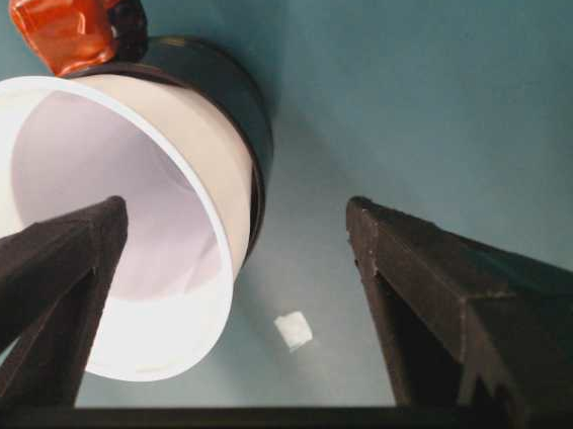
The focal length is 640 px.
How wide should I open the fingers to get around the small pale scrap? about 12 mm
